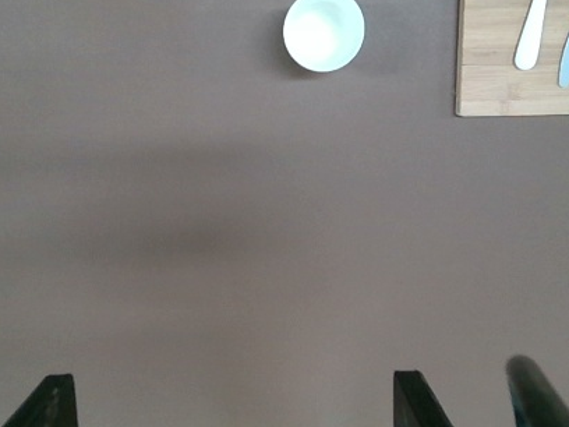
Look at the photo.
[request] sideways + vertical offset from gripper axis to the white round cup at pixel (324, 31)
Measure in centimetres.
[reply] Right by 7.0 centimetres; up by 16.8 centimetres.
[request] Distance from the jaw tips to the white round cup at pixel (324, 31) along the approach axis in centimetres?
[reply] 40.2 centimetres.
